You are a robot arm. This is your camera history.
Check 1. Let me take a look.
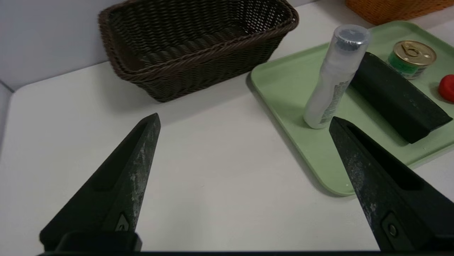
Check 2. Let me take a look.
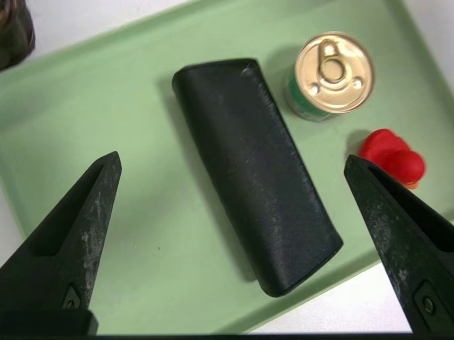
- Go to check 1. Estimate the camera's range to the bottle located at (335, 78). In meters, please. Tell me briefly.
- Seen from the camera, the bottle located at (335, 78) lies at a depth of 0.268 m.
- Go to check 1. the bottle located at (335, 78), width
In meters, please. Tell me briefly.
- The width of the bottle located at (335, 78) is 0.038 m.
